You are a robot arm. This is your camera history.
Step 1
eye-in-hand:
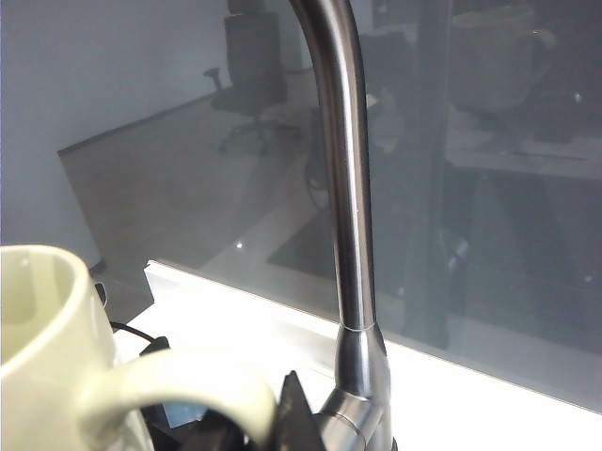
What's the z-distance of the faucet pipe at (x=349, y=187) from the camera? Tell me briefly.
Roughly 23 centimetres from the viewpoint.
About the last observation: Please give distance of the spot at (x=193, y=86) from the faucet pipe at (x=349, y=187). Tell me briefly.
Roughly 21 centimetres in a straight line.
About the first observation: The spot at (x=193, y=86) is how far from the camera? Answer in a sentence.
I'd estimate 37 centimetres.
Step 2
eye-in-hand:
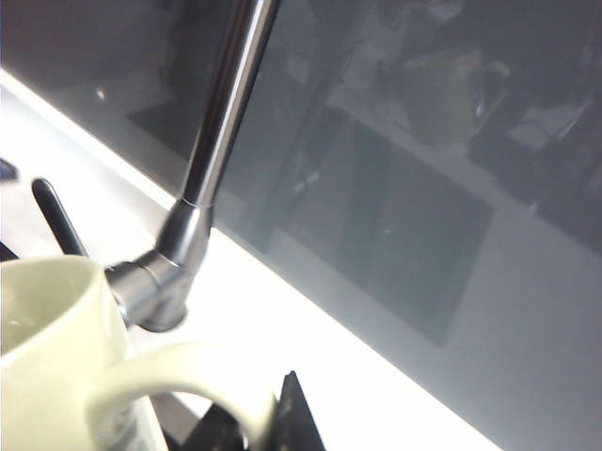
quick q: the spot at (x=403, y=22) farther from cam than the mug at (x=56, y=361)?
Yep
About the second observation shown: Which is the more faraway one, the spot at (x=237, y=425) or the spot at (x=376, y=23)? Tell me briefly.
the spot at (x=376, y=23)
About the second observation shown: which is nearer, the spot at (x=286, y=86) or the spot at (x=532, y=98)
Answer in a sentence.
Pretty sure it's the spot at (x=532, y=98).
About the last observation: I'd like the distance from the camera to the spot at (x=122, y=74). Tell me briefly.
Around 39 centimetres.
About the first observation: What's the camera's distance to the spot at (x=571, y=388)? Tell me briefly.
31 centimetres from the camera.
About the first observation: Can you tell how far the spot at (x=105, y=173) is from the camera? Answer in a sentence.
Its depth is about 52 centimetres.
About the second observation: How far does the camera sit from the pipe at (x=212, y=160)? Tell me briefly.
About 28 centimetres from the camera.
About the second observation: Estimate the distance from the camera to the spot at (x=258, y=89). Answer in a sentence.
Its depth is about 33 centimetres.
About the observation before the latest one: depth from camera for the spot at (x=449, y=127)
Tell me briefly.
Roughly 27 centimetres from the viewpoint.
